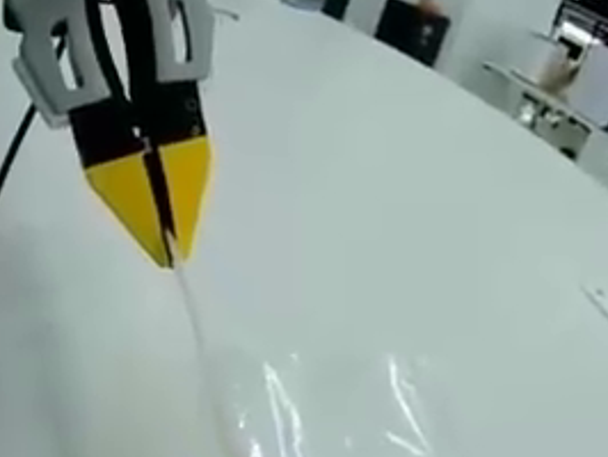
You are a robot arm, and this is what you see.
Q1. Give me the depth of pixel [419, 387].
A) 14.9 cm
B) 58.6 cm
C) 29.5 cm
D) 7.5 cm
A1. C)

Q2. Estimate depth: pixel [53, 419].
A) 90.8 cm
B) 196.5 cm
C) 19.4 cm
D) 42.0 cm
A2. C)

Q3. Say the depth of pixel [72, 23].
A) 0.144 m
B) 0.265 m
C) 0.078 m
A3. A)

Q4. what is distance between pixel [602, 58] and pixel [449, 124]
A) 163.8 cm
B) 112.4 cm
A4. A)

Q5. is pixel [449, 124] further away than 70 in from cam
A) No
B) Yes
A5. A)

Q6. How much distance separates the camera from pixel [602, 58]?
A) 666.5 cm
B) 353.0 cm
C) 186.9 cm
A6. C)

